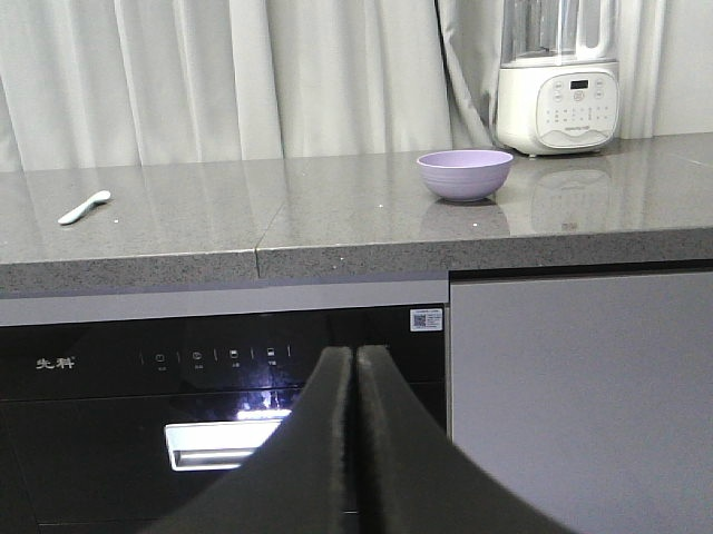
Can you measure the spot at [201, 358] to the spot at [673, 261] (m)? 0.593 m
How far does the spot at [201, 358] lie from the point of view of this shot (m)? 0.723 m
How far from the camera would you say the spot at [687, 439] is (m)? 0.748 m
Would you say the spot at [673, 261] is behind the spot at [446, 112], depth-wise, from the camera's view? no
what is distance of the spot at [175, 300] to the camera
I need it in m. 0.690 m
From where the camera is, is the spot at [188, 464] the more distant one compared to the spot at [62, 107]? no
